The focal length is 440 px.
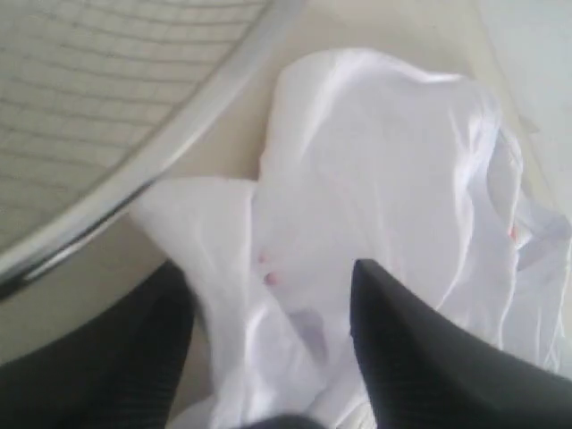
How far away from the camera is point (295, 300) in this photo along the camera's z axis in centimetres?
14.4

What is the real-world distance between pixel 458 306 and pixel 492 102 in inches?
5.02

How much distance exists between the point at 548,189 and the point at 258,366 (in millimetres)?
364

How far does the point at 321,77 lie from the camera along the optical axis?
17.6 cm

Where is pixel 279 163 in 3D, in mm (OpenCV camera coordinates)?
(-2, -11, 152)

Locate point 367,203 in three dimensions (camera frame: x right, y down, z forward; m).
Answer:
(0.034, 0.003, 0.179)

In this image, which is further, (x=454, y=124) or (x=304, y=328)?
(x=454, y=124)

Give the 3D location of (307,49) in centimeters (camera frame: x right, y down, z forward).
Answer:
(1.0, -6.1, 18.6)

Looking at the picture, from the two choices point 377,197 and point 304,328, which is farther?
point 377,197

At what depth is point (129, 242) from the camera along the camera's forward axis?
13.9 centimetres

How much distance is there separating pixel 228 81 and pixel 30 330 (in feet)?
0.32

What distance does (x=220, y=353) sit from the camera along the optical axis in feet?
0.41

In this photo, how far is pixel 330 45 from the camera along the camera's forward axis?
0.20m

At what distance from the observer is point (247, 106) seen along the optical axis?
16.3 cm

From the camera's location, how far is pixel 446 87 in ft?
0.79

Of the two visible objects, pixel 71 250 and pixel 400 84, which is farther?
pixel 400 84

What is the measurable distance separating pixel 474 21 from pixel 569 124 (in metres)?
0.11

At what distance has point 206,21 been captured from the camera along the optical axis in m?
0.15

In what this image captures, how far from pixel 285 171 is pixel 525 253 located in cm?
27.5

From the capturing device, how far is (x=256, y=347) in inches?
5.10

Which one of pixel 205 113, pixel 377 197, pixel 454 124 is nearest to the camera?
pixel 205 113

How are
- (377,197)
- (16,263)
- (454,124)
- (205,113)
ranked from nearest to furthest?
1. (16,263)
2. (205,113)
3. (377,197)
4. (454,124)

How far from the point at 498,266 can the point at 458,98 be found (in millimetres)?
111
